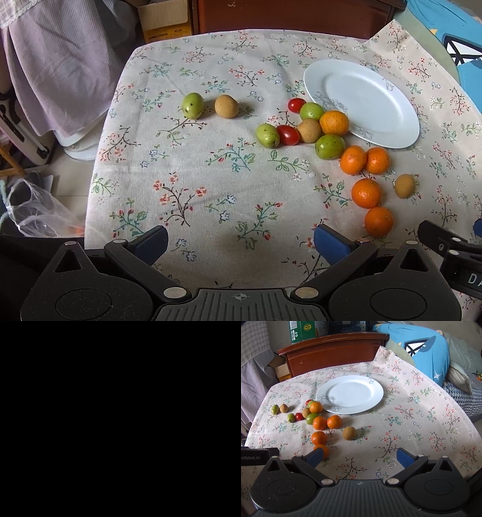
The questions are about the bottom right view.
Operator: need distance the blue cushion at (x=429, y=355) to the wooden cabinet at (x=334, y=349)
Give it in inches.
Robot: 14.8 inches
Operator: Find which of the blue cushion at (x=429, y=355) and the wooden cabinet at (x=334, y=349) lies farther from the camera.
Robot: the wooden cabinet
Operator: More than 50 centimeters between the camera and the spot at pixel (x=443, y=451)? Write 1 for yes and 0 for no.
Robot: 0
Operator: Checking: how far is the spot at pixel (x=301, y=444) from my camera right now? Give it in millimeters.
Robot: 226 millimeters
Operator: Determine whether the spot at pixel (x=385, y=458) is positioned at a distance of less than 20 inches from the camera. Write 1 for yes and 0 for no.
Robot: 1
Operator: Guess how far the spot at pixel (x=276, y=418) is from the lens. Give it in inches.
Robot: 11.3 inches
